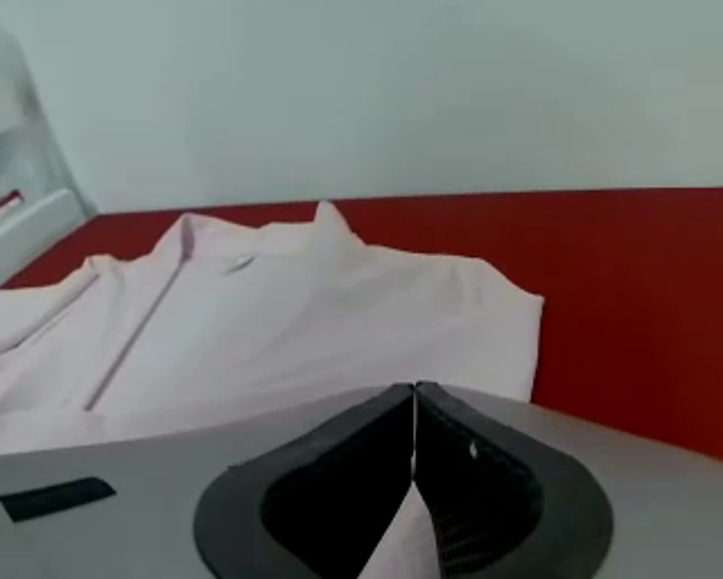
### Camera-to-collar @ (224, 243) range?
It's about 0.344 m away.

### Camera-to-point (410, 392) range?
It's about 0.107 m away.

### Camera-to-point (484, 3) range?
It's about 0.185 m away.

